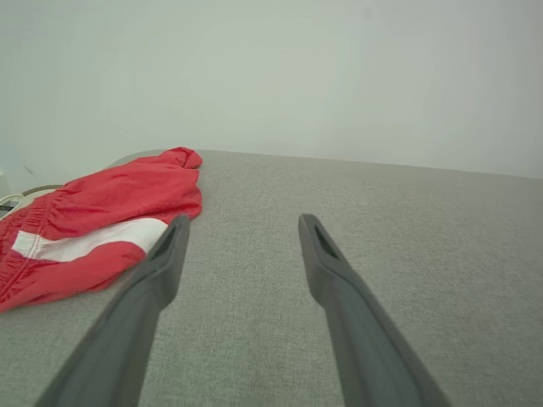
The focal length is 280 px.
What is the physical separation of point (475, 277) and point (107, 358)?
29.1cm

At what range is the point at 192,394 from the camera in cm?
15.4

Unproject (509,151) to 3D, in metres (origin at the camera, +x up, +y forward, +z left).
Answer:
(0.117, 0.659, -0.535)

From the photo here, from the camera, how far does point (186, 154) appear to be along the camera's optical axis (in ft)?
1.294

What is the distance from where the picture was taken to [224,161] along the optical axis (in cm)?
42.9

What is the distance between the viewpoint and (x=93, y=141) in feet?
2.134

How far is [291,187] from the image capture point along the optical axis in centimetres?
35.9

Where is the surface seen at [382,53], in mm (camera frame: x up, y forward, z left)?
(299, 571, -218)

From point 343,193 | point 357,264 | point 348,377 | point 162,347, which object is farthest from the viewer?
point 343,193

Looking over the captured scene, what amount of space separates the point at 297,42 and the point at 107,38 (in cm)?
40.4

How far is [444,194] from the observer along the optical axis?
1.252 ft

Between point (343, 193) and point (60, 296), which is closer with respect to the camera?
point (60, 296)

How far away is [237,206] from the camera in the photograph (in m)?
0.310

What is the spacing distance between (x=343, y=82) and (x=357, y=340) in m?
0.616

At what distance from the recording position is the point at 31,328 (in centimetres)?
17.1

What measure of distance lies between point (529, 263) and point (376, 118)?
17.03 inches

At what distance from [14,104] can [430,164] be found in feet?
3.379

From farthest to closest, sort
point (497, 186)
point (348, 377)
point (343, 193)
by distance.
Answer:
point (497, 186) → point (343, 193) → point (348, 377)

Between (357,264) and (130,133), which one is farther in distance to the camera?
(130,133)

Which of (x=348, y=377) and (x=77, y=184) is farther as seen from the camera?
(x=77, y=184)

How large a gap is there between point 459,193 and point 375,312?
1.301ft

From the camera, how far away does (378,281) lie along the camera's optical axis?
0.772 ft

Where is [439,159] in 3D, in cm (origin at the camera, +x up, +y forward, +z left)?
(10.2, 66.9, -38.5)
